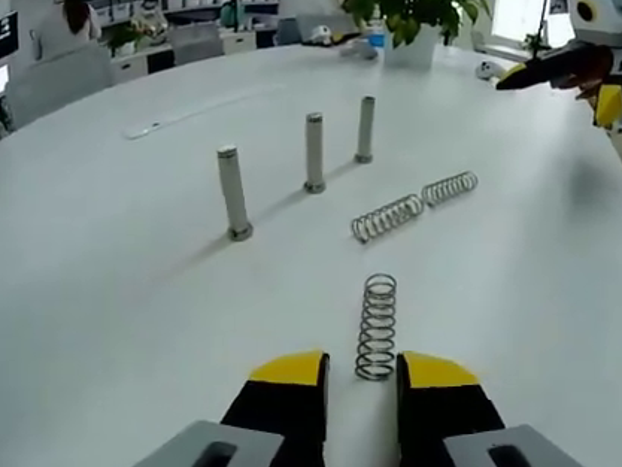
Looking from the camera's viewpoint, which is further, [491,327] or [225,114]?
[225,114]

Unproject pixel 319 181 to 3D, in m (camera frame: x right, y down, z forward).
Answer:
(0.006, -0.039, 0.232)

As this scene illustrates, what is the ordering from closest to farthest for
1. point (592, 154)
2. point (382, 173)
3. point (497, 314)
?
point (497, 314) < point (382, 173) < point (592, 154)

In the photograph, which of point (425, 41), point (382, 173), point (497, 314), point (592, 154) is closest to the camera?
point (497, 314)

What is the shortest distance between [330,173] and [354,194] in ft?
0.123

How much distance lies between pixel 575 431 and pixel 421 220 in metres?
0.164

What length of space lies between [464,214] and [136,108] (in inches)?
22.21

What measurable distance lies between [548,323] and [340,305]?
113 millimetres

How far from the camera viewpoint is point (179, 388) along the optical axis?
0.120 m

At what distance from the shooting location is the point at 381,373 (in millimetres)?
123

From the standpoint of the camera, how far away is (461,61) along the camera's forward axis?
936mm

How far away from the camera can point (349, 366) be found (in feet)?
0.420

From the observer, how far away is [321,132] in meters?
0.208

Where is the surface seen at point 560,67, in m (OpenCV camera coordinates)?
(0.263, -0.179, 0.226)

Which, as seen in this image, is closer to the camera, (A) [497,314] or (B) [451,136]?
(A) [497,314]

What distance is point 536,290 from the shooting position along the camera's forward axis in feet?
0.480

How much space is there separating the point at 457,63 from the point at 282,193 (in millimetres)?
990

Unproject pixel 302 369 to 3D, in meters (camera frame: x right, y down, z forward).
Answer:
(-0.004, 0.042, 0.093)

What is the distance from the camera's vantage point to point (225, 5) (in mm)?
3368

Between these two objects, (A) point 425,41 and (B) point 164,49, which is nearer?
(A) point 425,41

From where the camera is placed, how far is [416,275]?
0.167 m

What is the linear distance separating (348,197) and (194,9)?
5956 mm

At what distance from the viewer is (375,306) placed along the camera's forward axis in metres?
0.151
